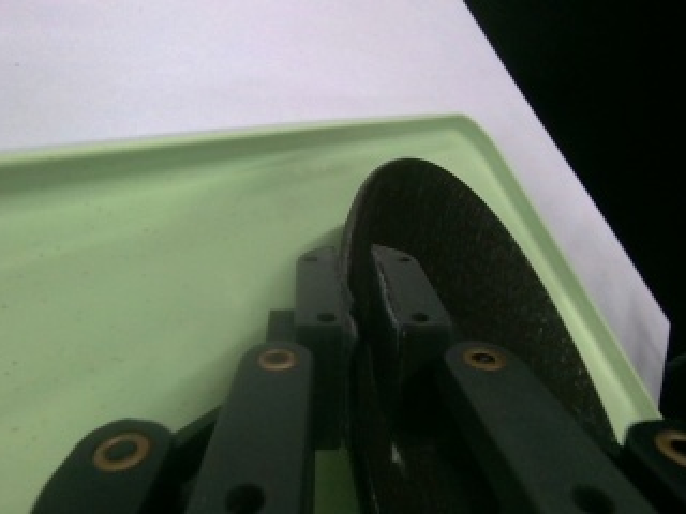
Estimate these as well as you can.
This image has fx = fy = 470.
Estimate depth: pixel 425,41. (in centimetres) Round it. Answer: 37 cm
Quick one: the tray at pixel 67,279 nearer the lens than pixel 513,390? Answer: no
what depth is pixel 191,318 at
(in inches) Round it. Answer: 5 in
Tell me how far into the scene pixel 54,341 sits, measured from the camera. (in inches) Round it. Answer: 4 in
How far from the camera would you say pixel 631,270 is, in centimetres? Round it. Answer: 51 cm
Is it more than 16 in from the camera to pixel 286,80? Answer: no
